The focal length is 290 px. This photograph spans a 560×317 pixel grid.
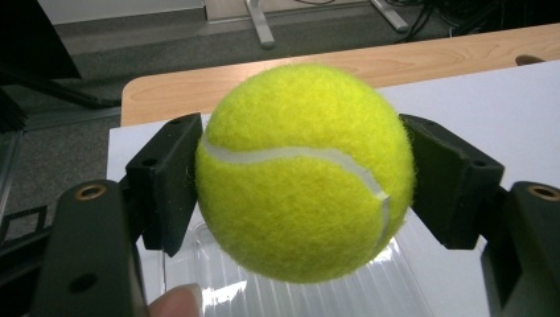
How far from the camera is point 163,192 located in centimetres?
7.7

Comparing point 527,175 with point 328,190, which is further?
point 527,175

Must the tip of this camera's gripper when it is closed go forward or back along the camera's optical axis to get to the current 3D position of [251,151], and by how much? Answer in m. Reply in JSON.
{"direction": "back", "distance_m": 0.029}

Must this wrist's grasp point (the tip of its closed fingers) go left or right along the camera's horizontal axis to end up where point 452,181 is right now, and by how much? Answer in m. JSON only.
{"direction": "right", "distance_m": 0.044}

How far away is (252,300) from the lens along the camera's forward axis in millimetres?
196

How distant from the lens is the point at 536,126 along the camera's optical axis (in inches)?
11.98

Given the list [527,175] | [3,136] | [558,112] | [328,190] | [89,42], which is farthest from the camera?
[89,42]

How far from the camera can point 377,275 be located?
0.208m

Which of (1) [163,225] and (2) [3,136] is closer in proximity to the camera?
(1) [163,225]

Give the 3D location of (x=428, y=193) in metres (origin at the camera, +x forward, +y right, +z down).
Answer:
(0.091, 0.047, 0.011)

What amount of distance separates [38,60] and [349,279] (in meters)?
1.297

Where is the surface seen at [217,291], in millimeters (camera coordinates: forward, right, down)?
(198, -44, 92)

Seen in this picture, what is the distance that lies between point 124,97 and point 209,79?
0.099 meters

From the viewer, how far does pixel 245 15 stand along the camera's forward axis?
5.458 feet

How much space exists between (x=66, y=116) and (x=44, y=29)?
33.3 centimetres

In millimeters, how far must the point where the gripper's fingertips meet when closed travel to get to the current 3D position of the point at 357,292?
144

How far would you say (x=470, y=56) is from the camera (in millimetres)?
414

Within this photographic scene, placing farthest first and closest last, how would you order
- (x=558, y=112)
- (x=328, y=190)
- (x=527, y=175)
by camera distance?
(x=558, y=112)
(x=527, y=175)
(x=328, y=190)

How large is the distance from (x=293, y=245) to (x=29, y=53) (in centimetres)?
133.2

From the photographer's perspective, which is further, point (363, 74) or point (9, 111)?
point (9, 111)

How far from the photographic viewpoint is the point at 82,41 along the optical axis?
143.1 centimetres

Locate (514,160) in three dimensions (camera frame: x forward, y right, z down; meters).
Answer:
(0.276, 0.228, 0.002)

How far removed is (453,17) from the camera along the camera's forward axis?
5.503 ft

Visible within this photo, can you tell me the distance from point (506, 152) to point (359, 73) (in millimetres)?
187

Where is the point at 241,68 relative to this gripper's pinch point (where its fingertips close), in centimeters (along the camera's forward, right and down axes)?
(26.4, -5.5, -11.3)

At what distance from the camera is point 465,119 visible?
0.306 meters

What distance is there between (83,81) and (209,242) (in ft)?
4.602
